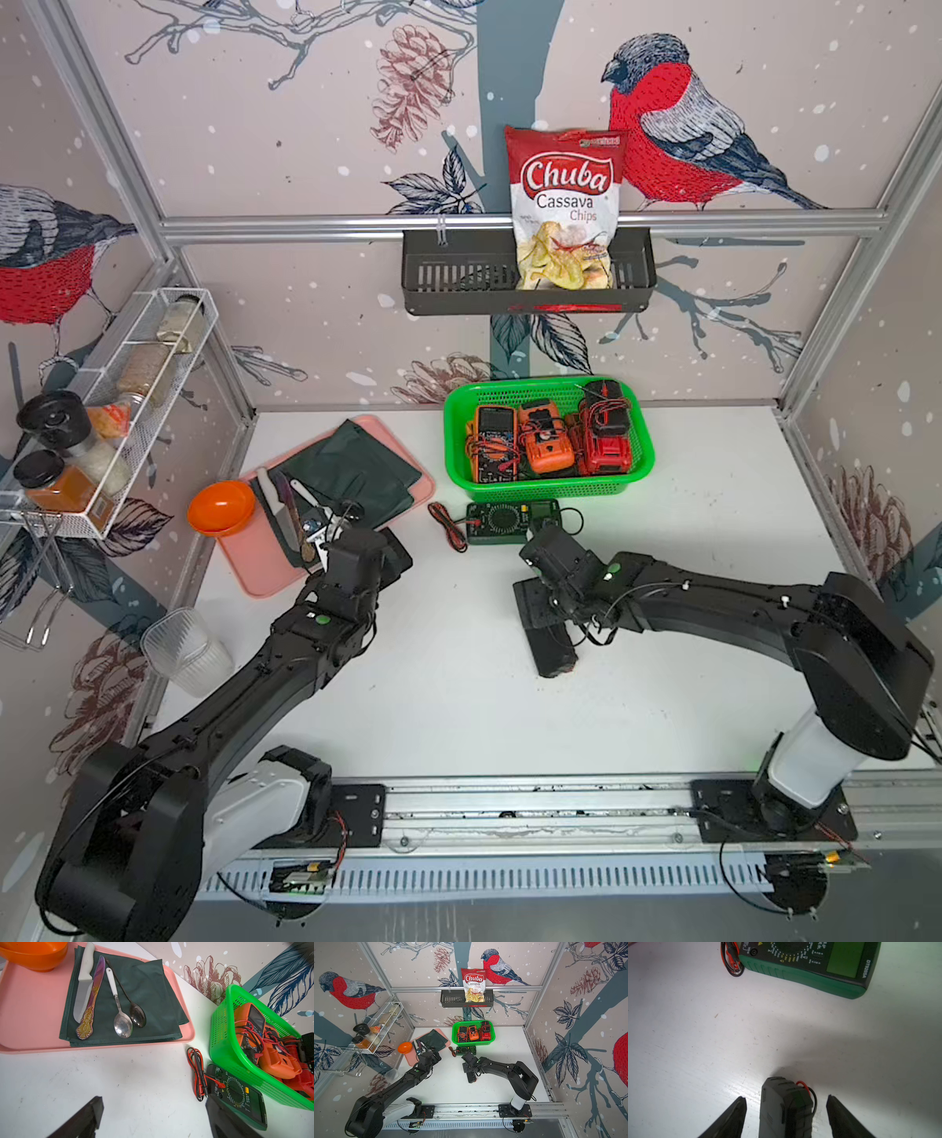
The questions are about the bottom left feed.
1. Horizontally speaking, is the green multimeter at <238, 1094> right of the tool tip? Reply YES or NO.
YES
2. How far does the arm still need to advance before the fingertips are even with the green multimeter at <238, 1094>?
4.3 in
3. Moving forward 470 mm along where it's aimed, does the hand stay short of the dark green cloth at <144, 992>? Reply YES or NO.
NO
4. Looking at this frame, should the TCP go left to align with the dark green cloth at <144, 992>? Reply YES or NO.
YES
